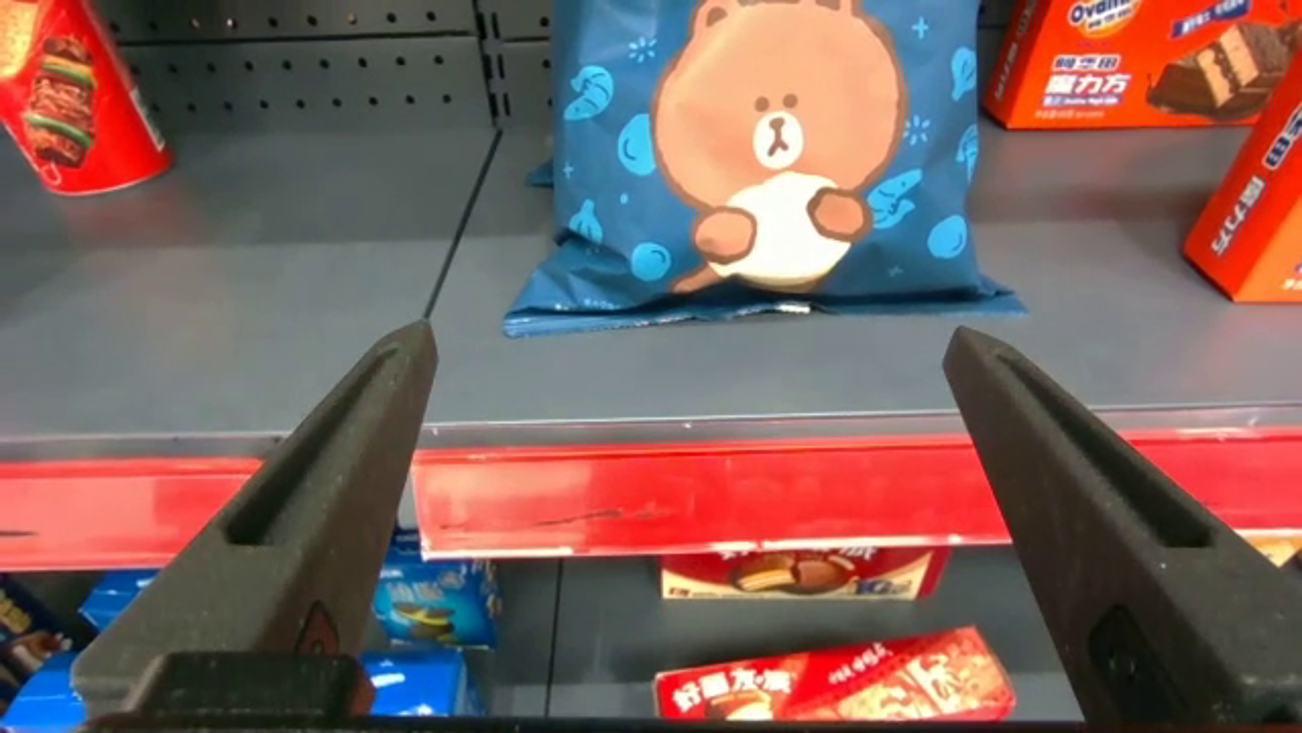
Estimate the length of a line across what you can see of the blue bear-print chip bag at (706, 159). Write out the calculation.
True span ~ 16.6 cm
Endpoints: (554, 167), (977, 146)
Span in the image = sqrt((977 - 554)**2 + (167 - 146)**2) = 424 px
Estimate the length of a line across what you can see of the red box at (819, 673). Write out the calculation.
True span ~ 24.5 cm
Endpoints: (664, 673), (1005, 673)
Span in the image = 1005 - 664 = 341 px
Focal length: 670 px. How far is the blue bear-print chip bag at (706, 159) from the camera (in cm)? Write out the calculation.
Depth = focal length * true span / span in the image = 670 * 16.6 / 424 = 26.2 cm
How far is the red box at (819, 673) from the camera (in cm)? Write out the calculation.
Depth = focal length * true span / span in the image = 670 * 24.5 / 341 = 48.1 cm
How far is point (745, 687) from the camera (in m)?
0.476
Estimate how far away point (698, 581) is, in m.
0.606
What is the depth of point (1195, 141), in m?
0.403
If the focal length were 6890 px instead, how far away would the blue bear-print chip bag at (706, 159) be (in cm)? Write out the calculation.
Depth = focal length * true span / span in the image = 6890 * 16.6 / 424 = 269.8 cm
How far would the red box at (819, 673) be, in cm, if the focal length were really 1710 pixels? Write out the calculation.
Depth = focal length * true span / span in the image = 1710 * 24.5 / 341 = 122.9 cm
